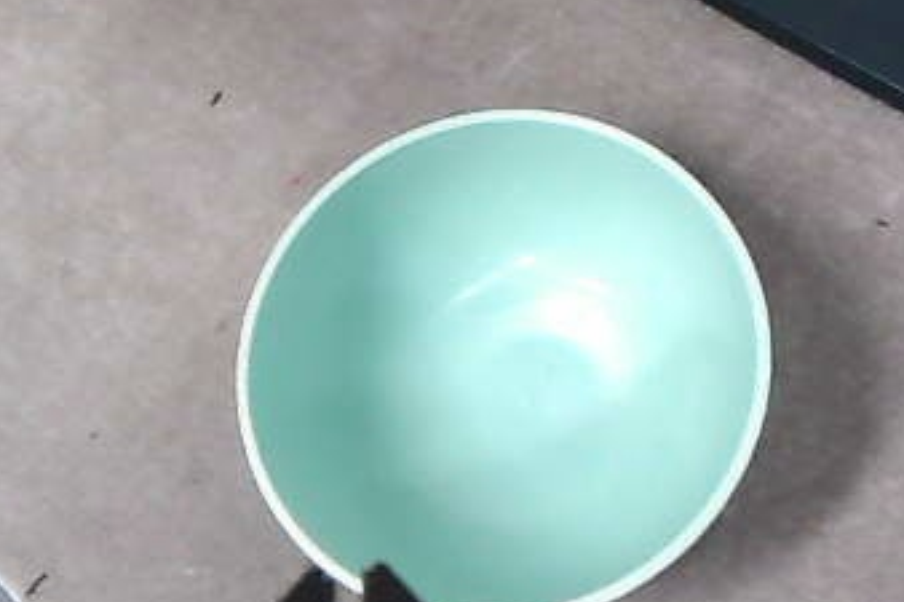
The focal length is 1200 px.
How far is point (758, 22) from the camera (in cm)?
32.6
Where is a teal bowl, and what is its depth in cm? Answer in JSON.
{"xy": [506, 365], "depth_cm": 32.4}
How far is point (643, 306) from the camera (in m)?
0.31
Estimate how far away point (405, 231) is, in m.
0.32
